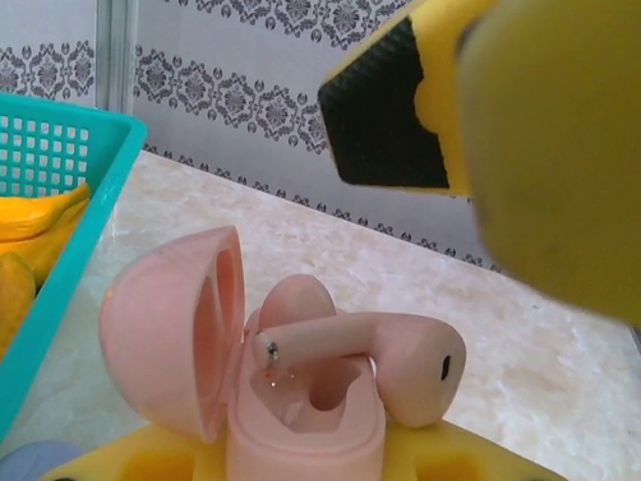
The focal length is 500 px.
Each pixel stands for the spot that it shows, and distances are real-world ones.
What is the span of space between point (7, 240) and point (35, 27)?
1.099ft

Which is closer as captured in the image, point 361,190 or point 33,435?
point 33,435

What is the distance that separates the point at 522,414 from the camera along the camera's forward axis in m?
0.375

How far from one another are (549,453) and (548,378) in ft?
0.281

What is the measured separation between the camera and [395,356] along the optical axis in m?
0.072

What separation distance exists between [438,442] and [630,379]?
0.458 m

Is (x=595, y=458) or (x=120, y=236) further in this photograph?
(x=120, y=236)

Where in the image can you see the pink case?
(305,443)

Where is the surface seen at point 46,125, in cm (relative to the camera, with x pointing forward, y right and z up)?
(40.8, -22.9, 9.6)

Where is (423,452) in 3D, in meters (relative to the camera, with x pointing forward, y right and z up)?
(0.071, 0.014, -0.030)

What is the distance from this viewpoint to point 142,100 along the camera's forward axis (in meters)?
0.695

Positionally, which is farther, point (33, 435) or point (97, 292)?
point (97, 292)

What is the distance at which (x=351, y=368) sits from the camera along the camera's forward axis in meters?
0.077

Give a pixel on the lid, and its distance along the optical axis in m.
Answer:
(171, 328), 0.064 m

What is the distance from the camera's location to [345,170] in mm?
72

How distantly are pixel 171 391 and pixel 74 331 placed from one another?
314mm

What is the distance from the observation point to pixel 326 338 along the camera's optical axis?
77 mm

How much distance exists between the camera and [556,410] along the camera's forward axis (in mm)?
386

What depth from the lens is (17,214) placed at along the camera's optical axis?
340 mm

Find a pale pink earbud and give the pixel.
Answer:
(369, 354)
